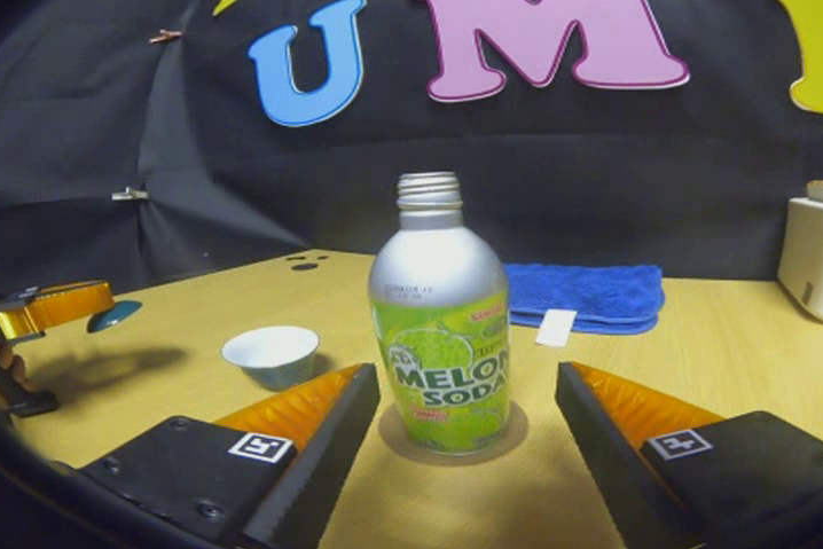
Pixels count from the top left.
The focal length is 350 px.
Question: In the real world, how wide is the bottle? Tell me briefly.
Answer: It's about 5.7 centimetres across.

